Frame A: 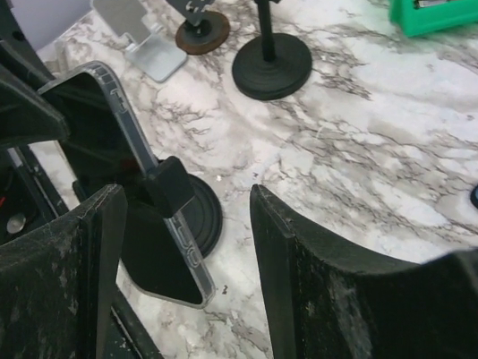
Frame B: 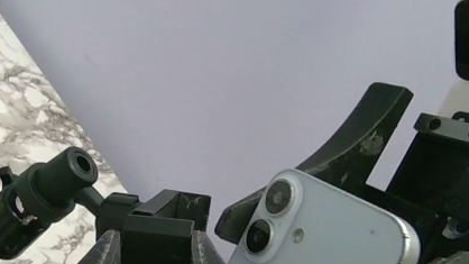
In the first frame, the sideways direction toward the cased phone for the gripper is left.
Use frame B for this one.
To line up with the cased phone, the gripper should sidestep right.
